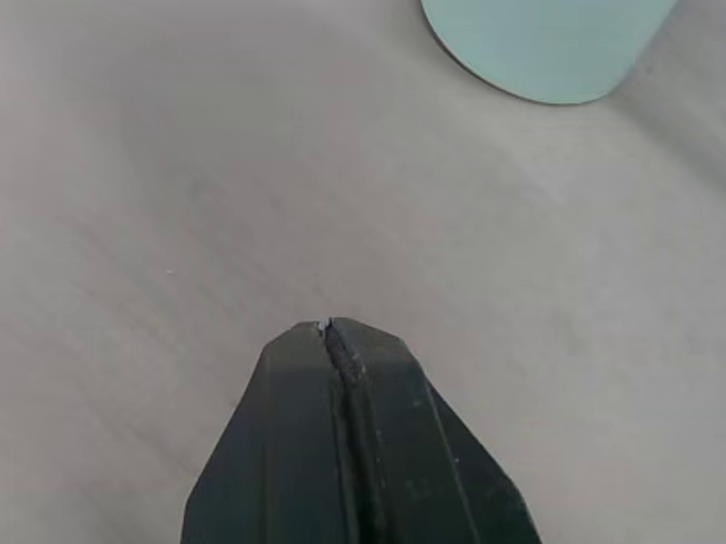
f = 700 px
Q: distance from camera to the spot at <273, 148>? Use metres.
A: Roughly 0.195m from the viewpoint.
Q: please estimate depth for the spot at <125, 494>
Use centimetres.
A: Around 13.4cm.
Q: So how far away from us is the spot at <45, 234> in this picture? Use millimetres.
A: Roughly 160mm.
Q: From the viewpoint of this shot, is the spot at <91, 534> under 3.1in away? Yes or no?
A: no
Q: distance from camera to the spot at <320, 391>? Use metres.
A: Close to 0.071m.
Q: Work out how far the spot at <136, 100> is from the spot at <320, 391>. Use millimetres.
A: About 145mm.
